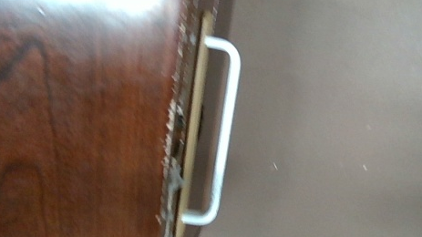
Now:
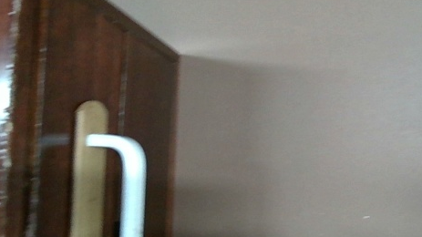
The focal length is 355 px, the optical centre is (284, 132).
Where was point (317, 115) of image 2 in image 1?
[346, 43]
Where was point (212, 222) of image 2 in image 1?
[250, 117]
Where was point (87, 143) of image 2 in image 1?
[206, 44]
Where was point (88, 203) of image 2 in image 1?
[200, 87]
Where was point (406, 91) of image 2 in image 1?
[420, 35]
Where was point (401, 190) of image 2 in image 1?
[399, 112]
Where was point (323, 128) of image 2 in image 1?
[349, 55]
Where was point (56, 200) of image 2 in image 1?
[190, 82]
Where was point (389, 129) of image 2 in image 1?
[400, 64]
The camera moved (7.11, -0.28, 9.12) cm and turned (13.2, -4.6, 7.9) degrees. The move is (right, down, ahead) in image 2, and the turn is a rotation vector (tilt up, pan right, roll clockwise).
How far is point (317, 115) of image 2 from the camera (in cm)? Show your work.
Same point in image 1: (346, 43)
Lens distortion: small
Without the rotation = (346, 43) rotated by (-13.2, 4.6, -7.9) degrees = (366, 116)
Parallax in x = 366 - 317 = 49 px
Pixels from centre = 366 - 284 = 82 px
Depth = (focal length · move right - pixels from centre · move ahead) / parallax = (355 · 7.11 - 82 · 9.12) / 49 = (2524.05 - 747.84) / 49 = 1776.21 / 49 = 36.2 cm
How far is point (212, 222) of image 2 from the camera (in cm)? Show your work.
Same point in image 1: (250, 117)
Lens distortion: small
Without the rotation = (250, 117) rotated by (-13.2, 4.6, -7.9) degrees = (282, 202)
Parallax in x = 282 - 212 = 70 px
Pixels from centre = 282 - 284 = -2 px
Depth = (focal length · move right - pixels from centre · move ahead) / parallax = (355 · 7.11 - (-2) · 9.12) / 70 = (2524.05 - (-18.24)) / 70 = 2542.29 / 70 = 36.3 cm
